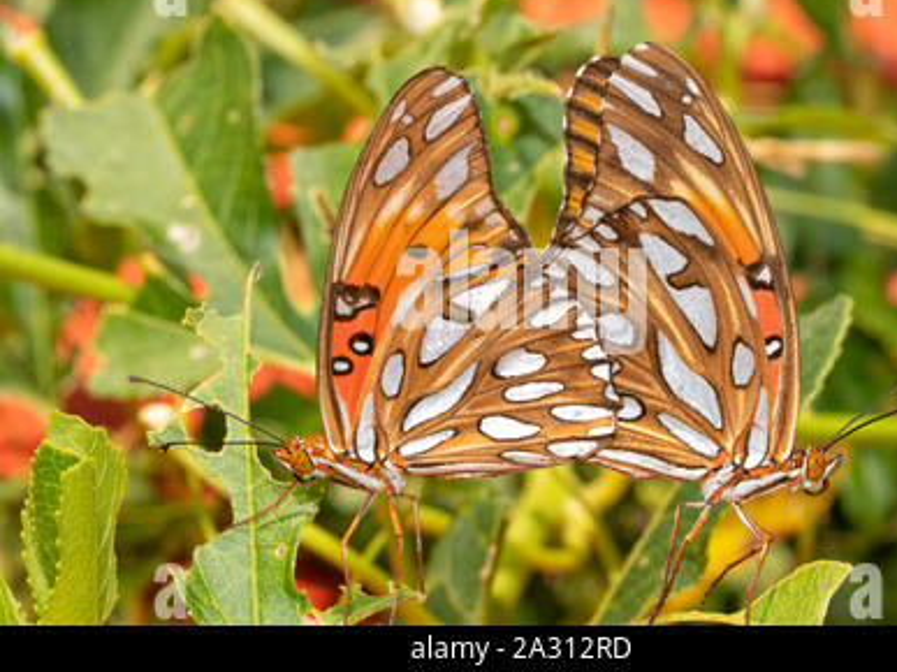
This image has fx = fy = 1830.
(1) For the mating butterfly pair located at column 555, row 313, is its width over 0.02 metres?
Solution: Yep.
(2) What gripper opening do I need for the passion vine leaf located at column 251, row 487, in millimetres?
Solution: About 15 millimetres.
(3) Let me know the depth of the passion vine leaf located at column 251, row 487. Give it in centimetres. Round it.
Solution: About 16 centimetres.
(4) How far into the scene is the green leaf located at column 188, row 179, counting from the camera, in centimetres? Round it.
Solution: About 21 centimetres.
